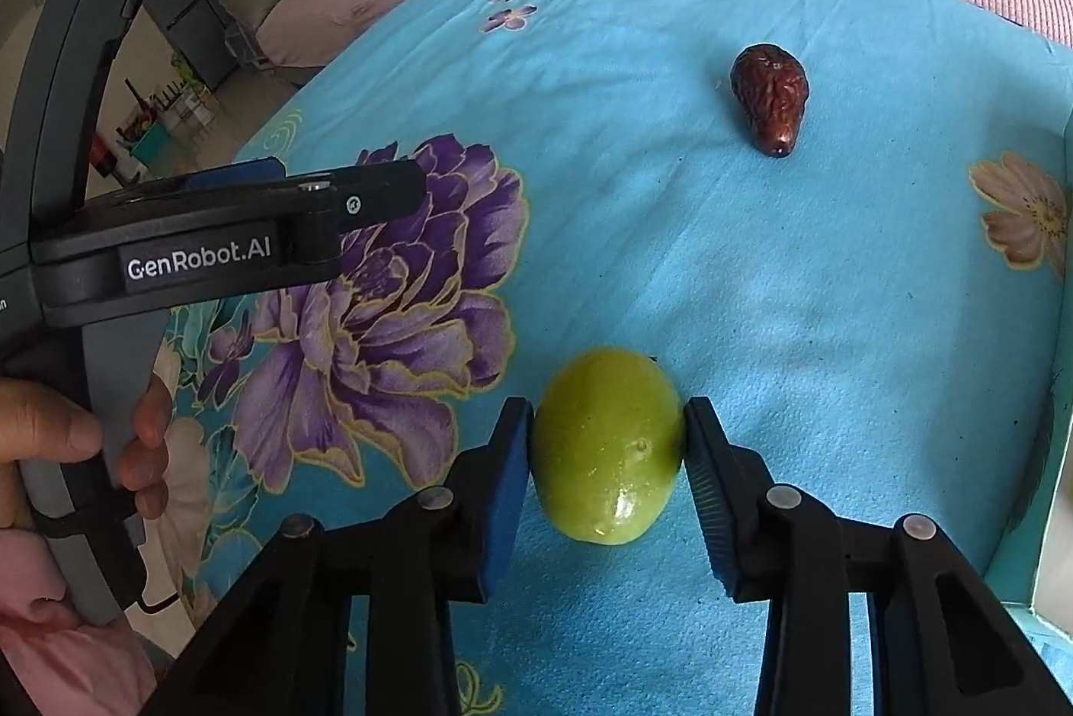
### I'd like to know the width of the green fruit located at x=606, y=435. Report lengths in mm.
36 millimetres.

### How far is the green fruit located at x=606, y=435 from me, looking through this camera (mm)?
101 millimetres.

